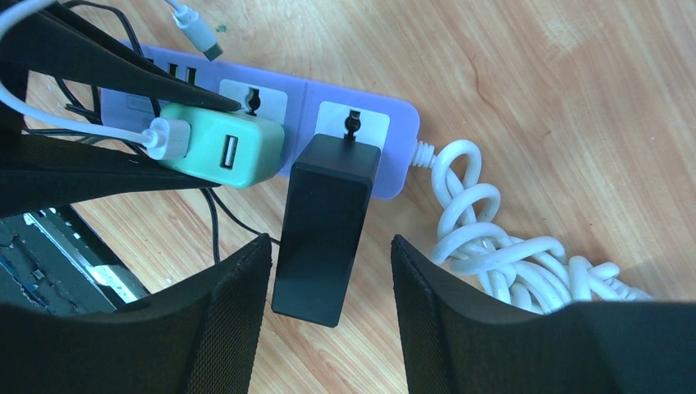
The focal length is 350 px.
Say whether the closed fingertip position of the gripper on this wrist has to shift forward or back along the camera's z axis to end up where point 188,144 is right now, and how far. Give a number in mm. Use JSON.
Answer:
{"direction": "back", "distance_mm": 22}

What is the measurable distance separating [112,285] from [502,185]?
0.268 m

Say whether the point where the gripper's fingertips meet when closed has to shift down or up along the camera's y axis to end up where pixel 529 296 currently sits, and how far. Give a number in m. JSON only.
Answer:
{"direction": "down", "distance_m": 0.033}

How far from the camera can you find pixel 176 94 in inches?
4.83

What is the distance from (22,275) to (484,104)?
329 mm

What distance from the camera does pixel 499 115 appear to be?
0.616 feet

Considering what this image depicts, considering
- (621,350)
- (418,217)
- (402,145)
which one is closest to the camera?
(621,350)

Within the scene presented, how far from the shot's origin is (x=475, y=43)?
0.179m

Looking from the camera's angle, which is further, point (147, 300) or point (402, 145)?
point (402, 145)

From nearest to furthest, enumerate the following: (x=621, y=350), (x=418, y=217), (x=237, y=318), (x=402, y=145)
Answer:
(x=621, y=350), (x=237, y=318), (x=402, y=145), (x=418, y=217)

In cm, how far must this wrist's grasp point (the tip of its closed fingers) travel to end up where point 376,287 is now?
8.9

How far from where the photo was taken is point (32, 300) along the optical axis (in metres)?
0.253

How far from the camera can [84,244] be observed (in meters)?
0.241

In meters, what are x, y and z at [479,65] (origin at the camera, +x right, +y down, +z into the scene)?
(0.070, -0.067, 0.182)

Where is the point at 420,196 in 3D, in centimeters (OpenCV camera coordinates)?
(4.4, 0.1, 20.5)

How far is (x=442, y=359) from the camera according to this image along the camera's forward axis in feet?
0.231

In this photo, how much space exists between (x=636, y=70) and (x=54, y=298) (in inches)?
15.38

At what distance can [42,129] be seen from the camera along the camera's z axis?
0.208m

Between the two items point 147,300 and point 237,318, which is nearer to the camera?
point 147,300

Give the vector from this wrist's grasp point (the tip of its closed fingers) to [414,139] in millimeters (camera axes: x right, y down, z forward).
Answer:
(39, -45, 16)

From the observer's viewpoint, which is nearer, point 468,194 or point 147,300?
point 147,300

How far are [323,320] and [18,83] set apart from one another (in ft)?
0.478

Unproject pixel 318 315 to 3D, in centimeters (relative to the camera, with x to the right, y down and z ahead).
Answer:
(-1.1, 5.0, 14.5)

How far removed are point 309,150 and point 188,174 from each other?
0.047m

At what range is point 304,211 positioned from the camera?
12.9cm

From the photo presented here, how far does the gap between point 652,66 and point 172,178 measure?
0.228 meters

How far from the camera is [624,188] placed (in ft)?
0.628
